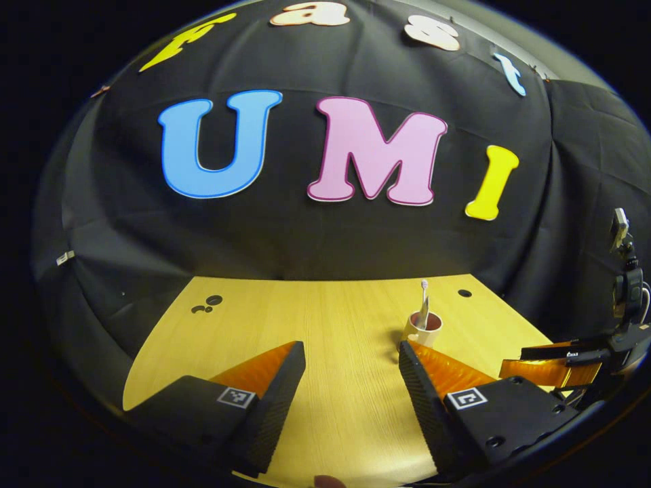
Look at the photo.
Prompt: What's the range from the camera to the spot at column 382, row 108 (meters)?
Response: around 0.44 m

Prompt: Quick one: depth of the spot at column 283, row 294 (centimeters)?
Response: around 64 cm

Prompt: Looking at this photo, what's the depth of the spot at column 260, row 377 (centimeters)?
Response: around 10 cm

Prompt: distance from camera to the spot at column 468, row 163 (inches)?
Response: around 21 in

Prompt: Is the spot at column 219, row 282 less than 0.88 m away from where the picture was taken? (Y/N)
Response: Y

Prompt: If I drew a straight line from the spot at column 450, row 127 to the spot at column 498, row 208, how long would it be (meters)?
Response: around 0.39 m

